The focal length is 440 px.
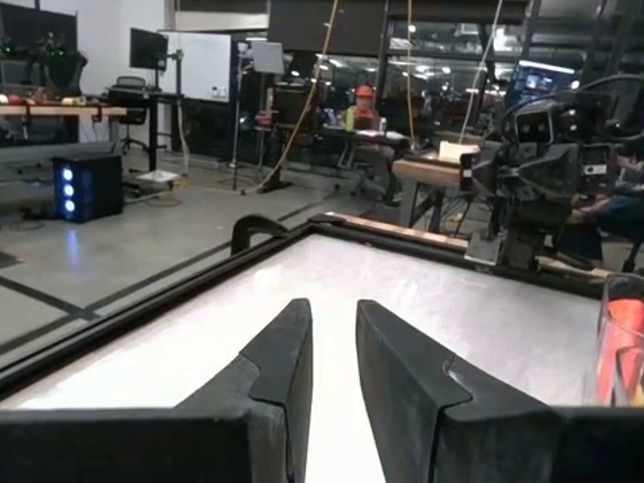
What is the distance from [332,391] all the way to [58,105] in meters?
3.379

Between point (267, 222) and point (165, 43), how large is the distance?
11.965ft

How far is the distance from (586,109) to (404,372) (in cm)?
61.7

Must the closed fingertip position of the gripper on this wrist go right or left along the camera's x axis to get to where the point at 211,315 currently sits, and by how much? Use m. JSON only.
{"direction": "left", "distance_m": 0.131}

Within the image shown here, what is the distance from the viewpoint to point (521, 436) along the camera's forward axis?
0.136ft

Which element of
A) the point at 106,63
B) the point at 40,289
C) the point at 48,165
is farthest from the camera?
the point at 106,63

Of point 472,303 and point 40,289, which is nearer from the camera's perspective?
point 472,303

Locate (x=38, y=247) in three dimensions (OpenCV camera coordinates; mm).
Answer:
(-1899, 40, 2771)

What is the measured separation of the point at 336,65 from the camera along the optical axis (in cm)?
462.6

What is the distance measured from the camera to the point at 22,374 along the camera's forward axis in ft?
1.122

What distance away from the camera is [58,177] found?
3.230m

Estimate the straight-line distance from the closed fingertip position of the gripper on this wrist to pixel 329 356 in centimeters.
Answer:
34.8

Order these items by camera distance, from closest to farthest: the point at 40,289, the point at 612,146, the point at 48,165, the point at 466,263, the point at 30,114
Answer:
1. the point at 612,146
2. the point at 466,263
3. the point at 40,289
4. the point at 30,114
5. the point at 48,165

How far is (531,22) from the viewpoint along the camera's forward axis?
4412mm

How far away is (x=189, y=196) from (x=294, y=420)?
15.065 feet

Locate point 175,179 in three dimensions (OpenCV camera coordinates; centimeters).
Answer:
(-154.3, -65.3, 446.8)

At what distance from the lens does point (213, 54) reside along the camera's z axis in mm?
4539

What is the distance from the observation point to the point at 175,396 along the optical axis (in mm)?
357

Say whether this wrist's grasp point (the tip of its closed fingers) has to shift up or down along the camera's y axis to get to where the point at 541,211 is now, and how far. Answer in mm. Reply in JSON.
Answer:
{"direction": "up", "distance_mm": 65}

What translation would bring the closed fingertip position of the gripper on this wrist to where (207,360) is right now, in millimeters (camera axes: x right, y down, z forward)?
(-114, 94, 300)

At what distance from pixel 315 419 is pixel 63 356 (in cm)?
23.3

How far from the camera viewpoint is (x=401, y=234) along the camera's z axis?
0.853 meters

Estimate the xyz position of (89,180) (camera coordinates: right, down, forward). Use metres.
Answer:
(-1.824, -0.478, 3.282)

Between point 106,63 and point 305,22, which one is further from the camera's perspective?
point 305,22

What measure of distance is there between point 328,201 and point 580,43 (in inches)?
113.70

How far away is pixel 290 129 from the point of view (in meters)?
4.706

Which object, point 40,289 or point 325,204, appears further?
point 325,204
